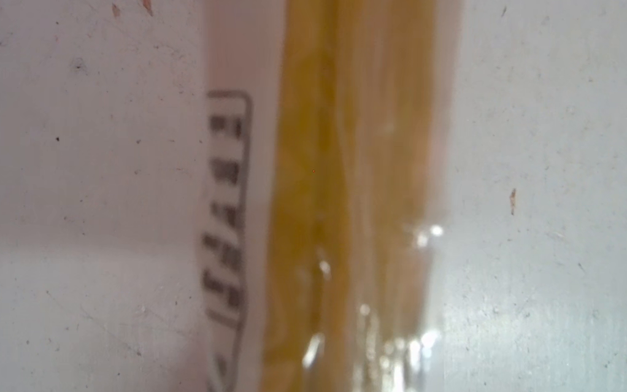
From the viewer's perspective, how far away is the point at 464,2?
0.158 meters

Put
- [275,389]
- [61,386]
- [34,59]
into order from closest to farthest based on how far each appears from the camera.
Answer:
[275,389] → [34,59] → [61,386]

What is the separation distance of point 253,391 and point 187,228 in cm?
8.5

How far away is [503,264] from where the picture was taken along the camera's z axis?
17.7cm

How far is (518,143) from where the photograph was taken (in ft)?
0.554

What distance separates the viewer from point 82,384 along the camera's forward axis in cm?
17.0

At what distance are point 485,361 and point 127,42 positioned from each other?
0.619 ft

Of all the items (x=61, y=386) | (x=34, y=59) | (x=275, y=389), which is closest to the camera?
(x=275, y=389)

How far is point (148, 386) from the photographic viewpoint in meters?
0.173

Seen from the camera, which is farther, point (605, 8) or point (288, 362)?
point (605, 8)

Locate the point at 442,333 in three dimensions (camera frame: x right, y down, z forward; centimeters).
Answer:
(5.3, 5.2, 18.0)

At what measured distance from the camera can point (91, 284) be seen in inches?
6.46

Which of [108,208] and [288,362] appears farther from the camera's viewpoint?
[108,208]

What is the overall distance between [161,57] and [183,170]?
4.2 cm

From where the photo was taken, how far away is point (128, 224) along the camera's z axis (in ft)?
0.530

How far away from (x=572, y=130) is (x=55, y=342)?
22.3 cm

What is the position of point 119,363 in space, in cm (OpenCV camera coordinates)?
(-7.8, 6.2, 17.0)

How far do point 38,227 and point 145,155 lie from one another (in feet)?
0.162

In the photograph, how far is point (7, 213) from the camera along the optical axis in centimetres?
15.7

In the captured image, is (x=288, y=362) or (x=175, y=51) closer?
(x=288, y=362)

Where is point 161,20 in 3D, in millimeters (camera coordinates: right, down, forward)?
(-59, -63, 150)

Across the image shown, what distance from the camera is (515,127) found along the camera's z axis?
0.168 meters

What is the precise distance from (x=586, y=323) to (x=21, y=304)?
23.1 cm
